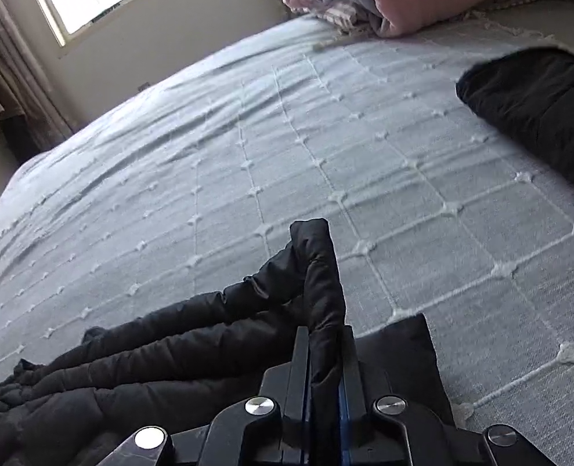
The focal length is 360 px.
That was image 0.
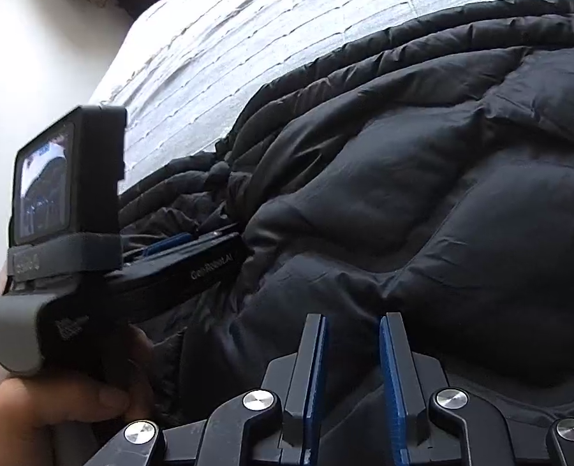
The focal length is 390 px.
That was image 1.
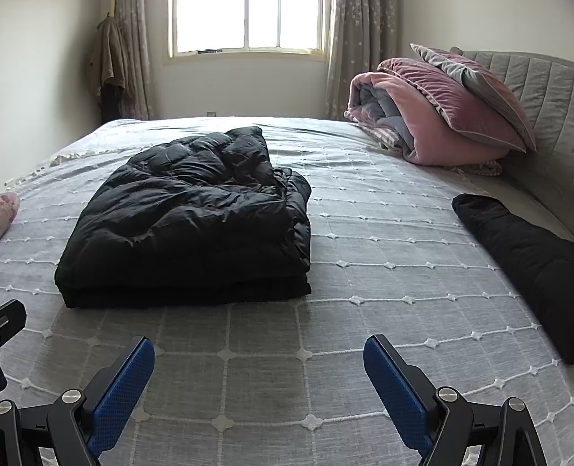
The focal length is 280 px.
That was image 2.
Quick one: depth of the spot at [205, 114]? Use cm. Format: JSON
{"result_cm": 239.5}

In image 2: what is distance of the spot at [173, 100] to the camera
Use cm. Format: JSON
{"result_cm": 227.6}

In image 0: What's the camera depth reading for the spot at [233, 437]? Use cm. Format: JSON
{"result_cm": 6.5}

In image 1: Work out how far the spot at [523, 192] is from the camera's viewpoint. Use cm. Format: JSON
{"result_cm": 11.7}

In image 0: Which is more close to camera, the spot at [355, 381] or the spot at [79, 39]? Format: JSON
{"result": "spot at [355, 381]"}

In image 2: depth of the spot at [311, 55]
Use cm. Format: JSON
{"result_cm": 219.6}

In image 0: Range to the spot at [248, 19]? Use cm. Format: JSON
{"result_cm": 207.7}

